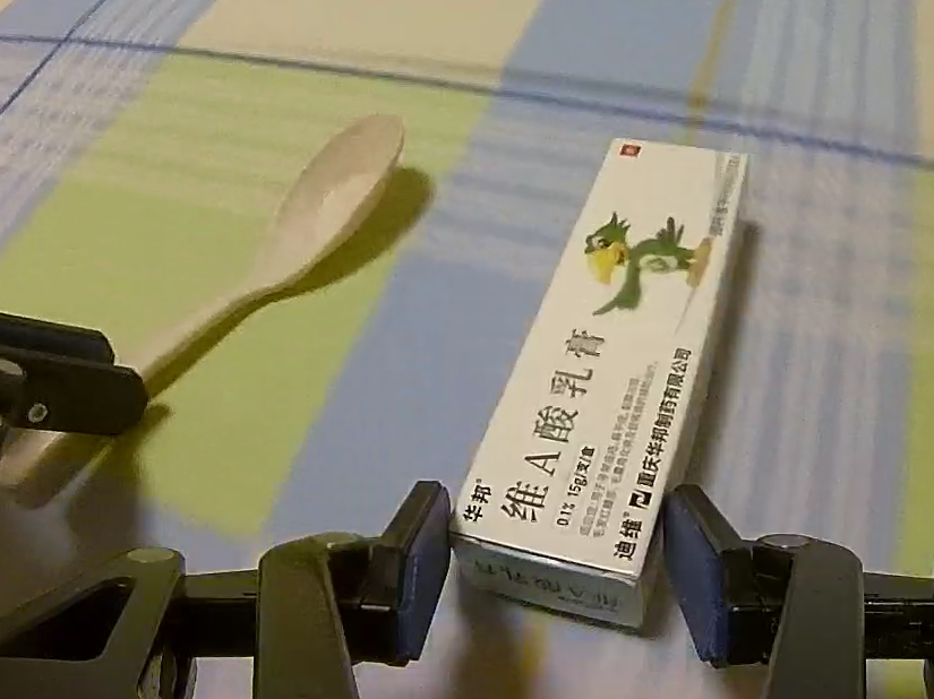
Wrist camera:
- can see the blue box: NO.
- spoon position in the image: (305, 243)
